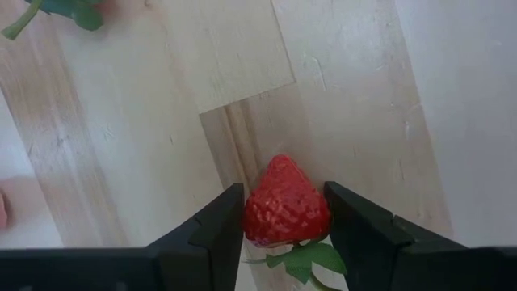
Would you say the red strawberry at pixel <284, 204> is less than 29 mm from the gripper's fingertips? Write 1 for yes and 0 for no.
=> 1
